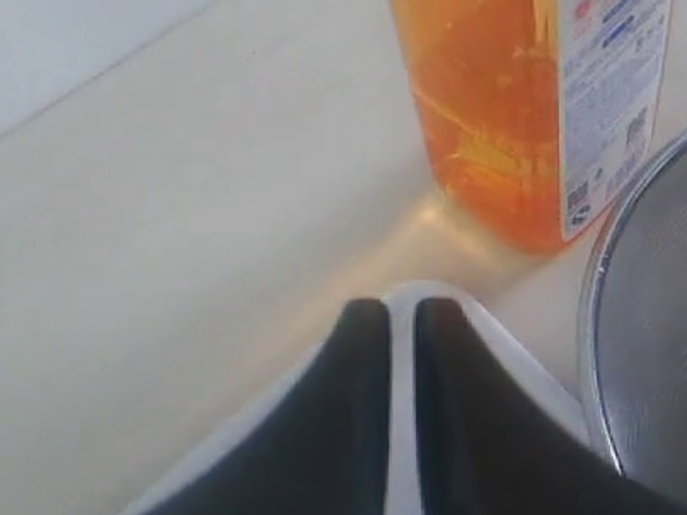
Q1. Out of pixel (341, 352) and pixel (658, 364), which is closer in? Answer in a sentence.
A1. Looking at pixel (341, 352) and pixel (658, 364), the camera sits closer to pixel (341, 352).

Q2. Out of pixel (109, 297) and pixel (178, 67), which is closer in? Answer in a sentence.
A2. Looking at pixel (109, 297) and pixel (178, 67), the camera sits closer to pixel (109, 297).

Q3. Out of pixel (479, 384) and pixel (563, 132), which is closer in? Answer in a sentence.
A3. Looking at pixel (479, 384) and pixel (563, 132), the camera sits closer to pixel (479, 384).

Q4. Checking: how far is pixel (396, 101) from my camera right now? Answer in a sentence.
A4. The distance between the lens and pixel (396, 101) is 42.2cm.

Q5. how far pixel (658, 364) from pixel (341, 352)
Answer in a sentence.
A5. Measured point to point, pixel (658, 364) and pixel (341, 352) are 24.2cm apart.

